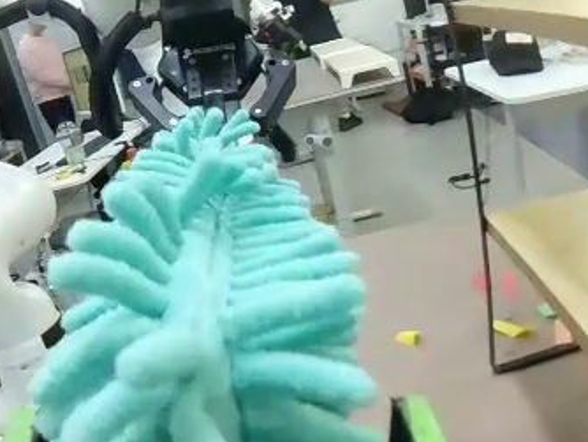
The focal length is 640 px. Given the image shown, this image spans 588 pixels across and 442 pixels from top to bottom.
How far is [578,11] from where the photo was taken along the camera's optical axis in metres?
0.275

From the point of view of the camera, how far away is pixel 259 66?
47.8 centimetres

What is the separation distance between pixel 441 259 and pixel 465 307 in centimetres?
13.4

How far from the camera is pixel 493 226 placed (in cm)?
50.9

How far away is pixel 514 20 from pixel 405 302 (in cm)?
47.0

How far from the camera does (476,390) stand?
57.0 centimetres

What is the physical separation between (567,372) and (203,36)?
43.0 cm

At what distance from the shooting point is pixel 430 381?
23.86 inches

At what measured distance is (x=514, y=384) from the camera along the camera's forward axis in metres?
0.559

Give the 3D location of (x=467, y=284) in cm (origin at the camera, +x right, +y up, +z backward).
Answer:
(21.0, -7.5, -75.5)

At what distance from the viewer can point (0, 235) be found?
29.01 inches

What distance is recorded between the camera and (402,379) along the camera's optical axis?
2.053ft

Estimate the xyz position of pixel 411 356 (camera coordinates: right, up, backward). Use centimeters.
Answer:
(12.6, -14.0, -65.9)

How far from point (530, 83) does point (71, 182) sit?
5.393 feet

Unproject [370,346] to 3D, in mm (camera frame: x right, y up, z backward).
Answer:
(88, -137, -704)

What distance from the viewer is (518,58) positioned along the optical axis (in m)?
1.828
